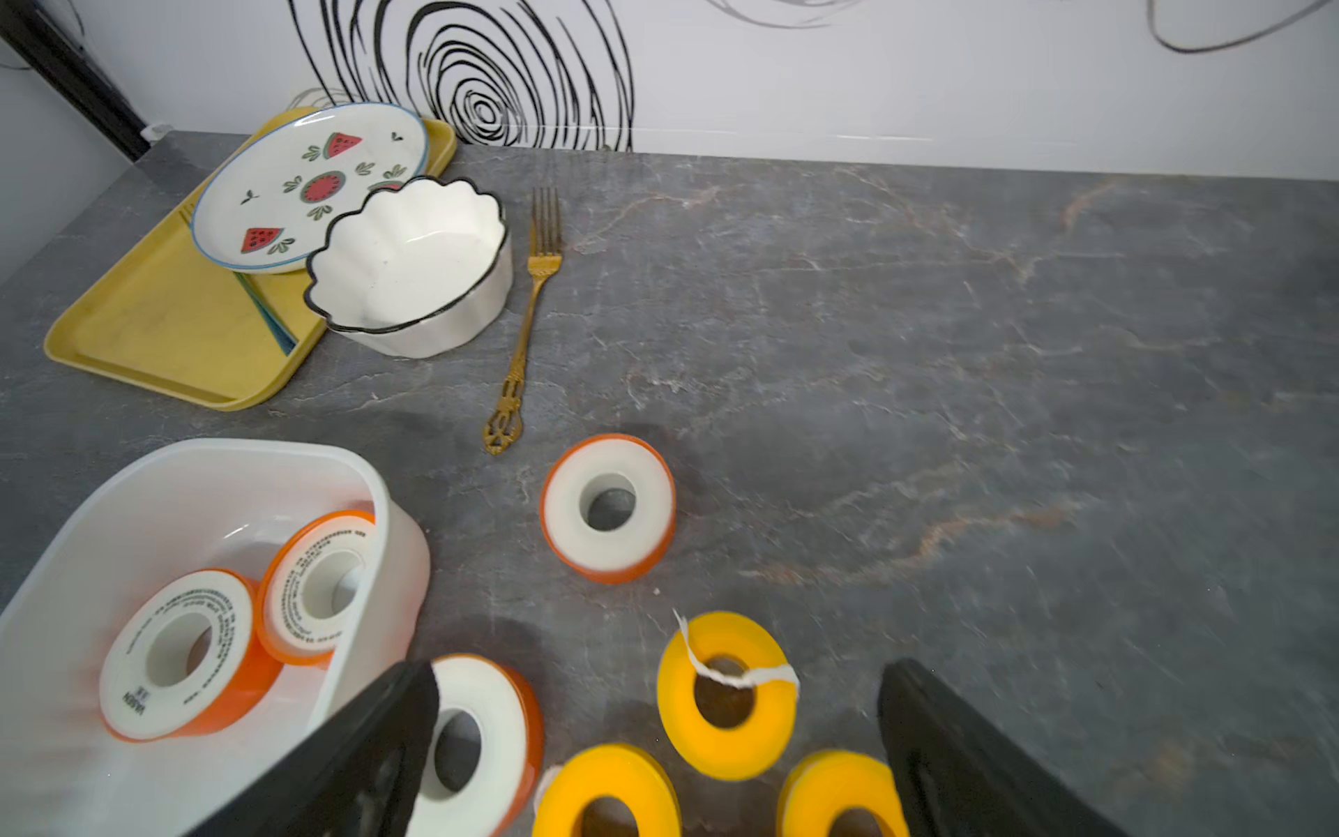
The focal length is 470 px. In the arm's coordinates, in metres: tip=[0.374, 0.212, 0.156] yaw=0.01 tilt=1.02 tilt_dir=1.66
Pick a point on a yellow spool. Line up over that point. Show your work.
Yellow spool: pixel (727, 695)
Where the gripper would land: (691, 707)
Error right in the picture: about 0.015 m
Error up in the picture: about 0.005 m
Picture right, in the arm's axes = (cos(yaw), sin(yaw)) = (cos(0.01), sin(0.01)) = (1.000, 0.010)
Picture up, in the arm's axes = (-sin(yaw), cos(yaw)) = (-0.010, 1.000)
Move = error right * picture right + error up * picture up = 0.015 * (1.000, 0.010) + 0.005 * (-0.010, 1.000) = (0.015, 0.005) m
Target = tip + move = (0.374, 0.212) + (0.015, 0.005) = (0.389, 0.217) m
Distance to move = sqrt(0.015^2 + 0.005^2) = 0.016 m
Lined up already (within 0.02 m)? 0.016 < 0.02, so yes
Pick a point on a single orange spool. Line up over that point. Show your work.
Single orange spool: pixel (608, 507)
Where the gripper would land: (691, 707)
Error right in the picture: about -0.046 m
Error up in the picture: about 0.093 m
Picture right, in the arm's axes = (cos(yaw), sin(yaw)) = (cos(0.01), sin(0.01)) = (1.000, 0.010)
Picture up, in the arm's axes = (-sin(yaw), cos(yaw)) = (-0.010, 1.000)
Move = error right * picture right + error up * picture up = -0.046 * (1.000, 0.010) + 0.093 * (-0.010, 1.000) = (-0.047, 0.093) m
Target = tip + move = (0.374, 0.212) + (-0.047, 0.093) = (0.327, 0.305) m
Distance to move = sqrt((-0.047)^2 + 0.093^2) = 0.104 m
Lined up already (within 0.02 m)? 0.104 >= 0.02, so no
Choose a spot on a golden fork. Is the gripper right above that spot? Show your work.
Golden fork: pixel (531, 305)
Where the gripper would land: (691, 707)
Error right in the picture: about -0.109 m
Error up in the picture: about 0.234 m
Picture right, in the arm's axes = (cos(yaw), sin(yaw)) = (cos(0.01), sin(0.01)) = (1.000, 0.010)
Picture up, in the arm's axes = (-sin(yaw), cos(yaw)) = (-0.010, 1.000)
Move = error right * picture right + error up * picture up = -0.109 * (1.000, 0.010) + 0.234 * (-0.010, 1.000) = (-0.111, 0.233) m
Target = tip + move = (0.374, 0.212) + (-0.111, 0.233) = (0.263, 0.445) m
Distance to move = sqrt((-0.111)^2 + 0.233^2) = 0.258 m
Lined up (within 0.02 m)? 0.258 >= 0.02, so no
